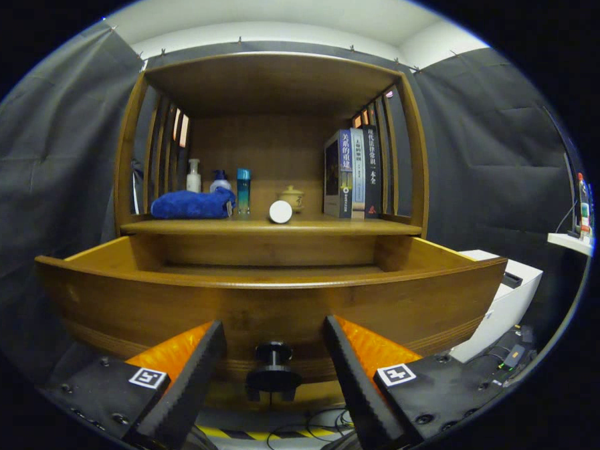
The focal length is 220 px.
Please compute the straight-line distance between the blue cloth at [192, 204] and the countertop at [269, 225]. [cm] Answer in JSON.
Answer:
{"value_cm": 20.5}
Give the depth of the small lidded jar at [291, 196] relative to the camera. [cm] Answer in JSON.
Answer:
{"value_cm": 60.6}
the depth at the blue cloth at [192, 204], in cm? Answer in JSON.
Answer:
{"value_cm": 43.1}
